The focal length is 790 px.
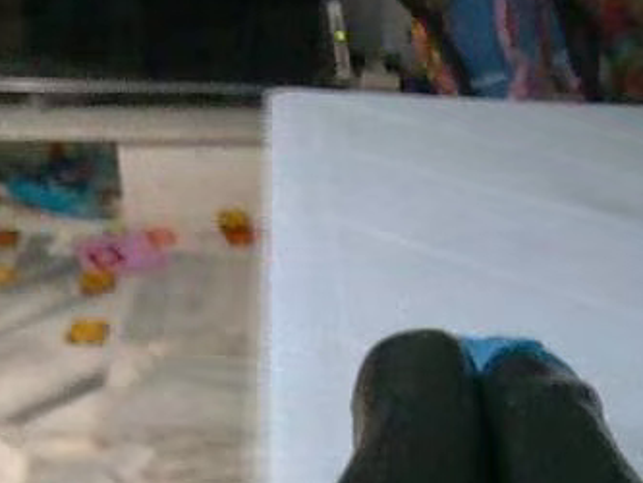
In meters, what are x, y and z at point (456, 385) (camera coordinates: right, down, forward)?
(0.014, 0.015, 0.081)

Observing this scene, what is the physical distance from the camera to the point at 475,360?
10.0cm

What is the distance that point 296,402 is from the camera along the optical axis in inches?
14.27

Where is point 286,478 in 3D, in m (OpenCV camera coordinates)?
(-0.014, 0.096, 0.317)

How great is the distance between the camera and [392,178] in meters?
0.622

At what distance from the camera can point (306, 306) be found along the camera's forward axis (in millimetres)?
444

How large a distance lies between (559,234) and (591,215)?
1.85 inches

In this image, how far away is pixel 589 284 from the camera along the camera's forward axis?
1.530ft

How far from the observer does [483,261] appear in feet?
1.626

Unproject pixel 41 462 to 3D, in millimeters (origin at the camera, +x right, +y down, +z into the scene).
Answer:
(-465, 373, 1362)

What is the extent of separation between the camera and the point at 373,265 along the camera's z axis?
48.9 cm

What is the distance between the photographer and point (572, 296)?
453 mm

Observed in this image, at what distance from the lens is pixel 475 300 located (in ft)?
1.478
